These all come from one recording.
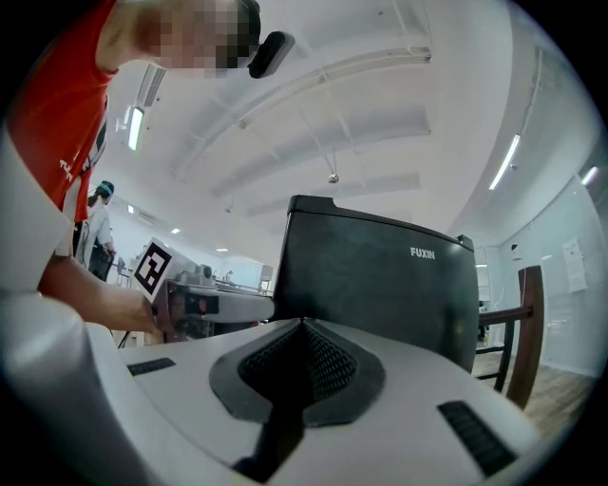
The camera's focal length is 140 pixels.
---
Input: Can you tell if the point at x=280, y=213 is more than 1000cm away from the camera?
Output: no
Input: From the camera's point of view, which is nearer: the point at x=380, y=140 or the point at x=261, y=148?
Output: point at x=380, y=140
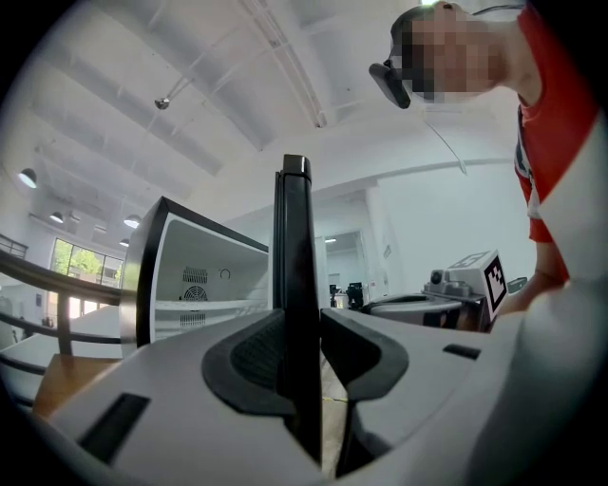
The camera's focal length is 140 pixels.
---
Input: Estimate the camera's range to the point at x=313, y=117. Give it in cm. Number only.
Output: 184
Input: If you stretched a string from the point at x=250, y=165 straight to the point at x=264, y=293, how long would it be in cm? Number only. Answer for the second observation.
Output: 277
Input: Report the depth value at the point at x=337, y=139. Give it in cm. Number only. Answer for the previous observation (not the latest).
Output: 235
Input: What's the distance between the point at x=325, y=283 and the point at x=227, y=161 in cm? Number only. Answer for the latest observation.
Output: 378
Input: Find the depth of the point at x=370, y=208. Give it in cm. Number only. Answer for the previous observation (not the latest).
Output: 422
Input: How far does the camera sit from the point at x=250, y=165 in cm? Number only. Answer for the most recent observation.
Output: 251
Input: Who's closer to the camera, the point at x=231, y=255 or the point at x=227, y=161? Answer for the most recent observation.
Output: point at x=231, y=255
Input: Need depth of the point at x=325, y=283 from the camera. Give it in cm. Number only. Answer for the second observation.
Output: 338
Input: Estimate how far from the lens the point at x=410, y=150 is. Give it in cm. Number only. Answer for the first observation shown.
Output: 216
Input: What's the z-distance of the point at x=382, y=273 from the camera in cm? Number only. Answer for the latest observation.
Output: 210
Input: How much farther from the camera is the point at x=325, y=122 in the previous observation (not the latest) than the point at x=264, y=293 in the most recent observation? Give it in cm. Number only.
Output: 156
